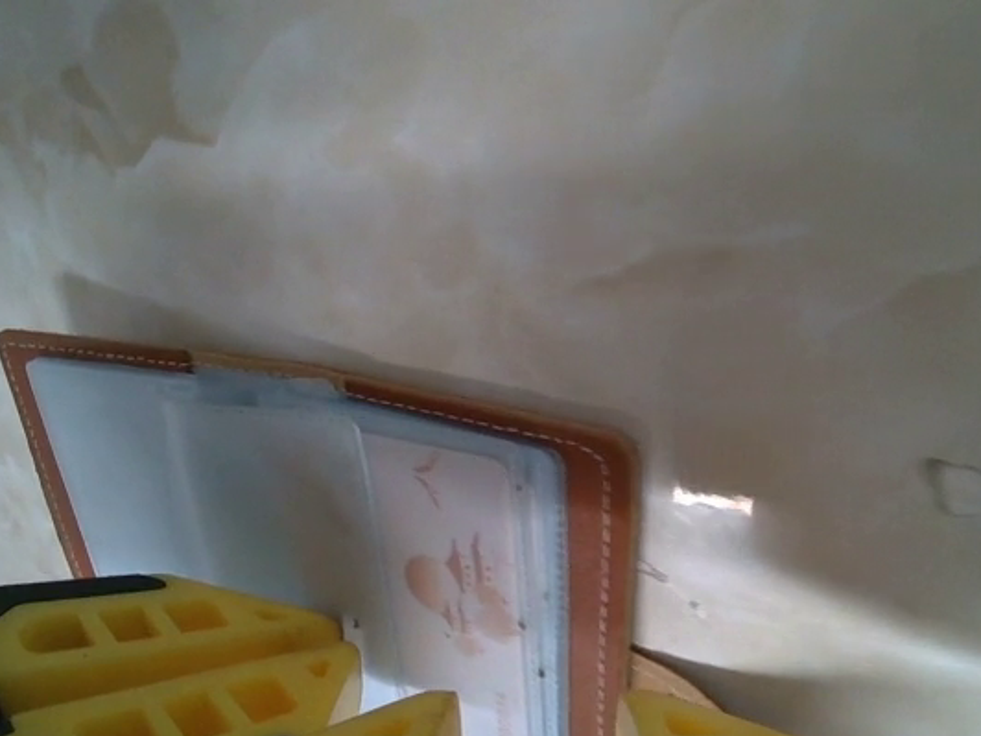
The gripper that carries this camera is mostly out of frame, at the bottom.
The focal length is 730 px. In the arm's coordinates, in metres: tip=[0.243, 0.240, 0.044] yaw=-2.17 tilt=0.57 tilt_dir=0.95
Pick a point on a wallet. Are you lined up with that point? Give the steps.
Wallet: at (463, 530)
Where the gripper would land: (650, 590)
Gap right in the picture ≈ -0.033 m
Gap up in the picture ≈ 0.005 m
Picture right, in the arm's axes = (cos(yaw), sin(yaw)) = (cos(-2.17), sin(-2.17)) = (-0.564, -0.826)
Picture up, in the arm's axes = (-sin(yaw), cos(yaw)) = (0.826, -0.564)
Move = gap right * picture right + gap up * picture up = -0.033 * (-0.564, -0.826) + 0.005 * (0.826, -0.564) = (0.023, 0.024) m
Goal = tip + move = (0.243, 0.240) + (0.023, 0.024) = (0.266, 0.264) m
Distance to move = sqrt(0.023^2 + 0.024^2) = 0.033 m
Lined up (within 0.02 m)? 0.033 >= 0.02, so no
